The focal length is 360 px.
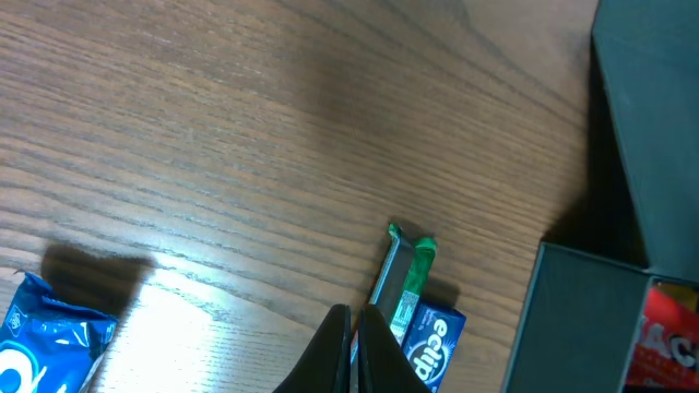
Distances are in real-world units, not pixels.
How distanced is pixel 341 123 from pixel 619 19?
231 millimetres

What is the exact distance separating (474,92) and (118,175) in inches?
9.13

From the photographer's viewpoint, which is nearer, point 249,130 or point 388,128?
point 249,130

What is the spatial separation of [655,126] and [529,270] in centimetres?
13.2

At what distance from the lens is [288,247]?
22.8 centimetres

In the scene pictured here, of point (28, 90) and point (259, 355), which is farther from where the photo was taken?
point (259, 355)

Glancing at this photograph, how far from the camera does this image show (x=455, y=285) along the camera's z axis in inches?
10.24

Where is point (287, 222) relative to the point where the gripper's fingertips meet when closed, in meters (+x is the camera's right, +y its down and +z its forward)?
(-0.040, -0.018, 0.131)

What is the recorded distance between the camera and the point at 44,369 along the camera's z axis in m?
0.168

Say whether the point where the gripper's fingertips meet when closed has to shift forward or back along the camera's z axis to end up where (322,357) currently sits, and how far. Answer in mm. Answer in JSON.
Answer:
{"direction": "back", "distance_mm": 31}

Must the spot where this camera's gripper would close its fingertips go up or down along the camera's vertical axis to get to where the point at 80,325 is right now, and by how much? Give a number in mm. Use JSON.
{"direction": "down", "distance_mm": 30}

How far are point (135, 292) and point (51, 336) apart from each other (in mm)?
44

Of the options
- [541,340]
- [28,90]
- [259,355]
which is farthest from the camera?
[541,340]

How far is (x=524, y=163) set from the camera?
0.864 ft

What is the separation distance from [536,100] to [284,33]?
0.185 meters

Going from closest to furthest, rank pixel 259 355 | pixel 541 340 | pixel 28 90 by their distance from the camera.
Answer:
pixel 28 90 < pixel 259 355 < pixel 541 340

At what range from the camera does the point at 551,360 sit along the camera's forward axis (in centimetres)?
24.2

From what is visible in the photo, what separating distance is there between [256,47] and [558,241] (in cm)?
26.2

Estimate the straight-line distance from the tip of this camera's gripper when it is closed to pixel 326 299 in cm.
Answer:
14.8

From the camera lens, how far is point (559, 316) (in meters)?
0.242

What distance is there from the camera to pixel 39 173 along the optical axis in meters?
0.191

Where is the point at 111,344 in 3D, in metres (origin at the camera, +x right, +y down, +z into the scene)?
(-0.143, 0.088, 0.209)

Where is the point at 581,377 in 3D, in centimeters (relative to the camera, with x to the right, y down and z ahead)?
(14.4, 11.3, 21.9)

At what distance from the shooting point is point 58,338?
17.0 centimetres

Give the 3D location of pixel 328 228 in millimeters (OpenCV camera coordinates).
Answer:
(-15, 21, 233)

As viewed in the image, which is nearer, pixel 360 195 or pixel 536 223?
pixel 360 195

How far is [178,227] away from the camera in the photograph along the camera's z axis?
0.692 ft
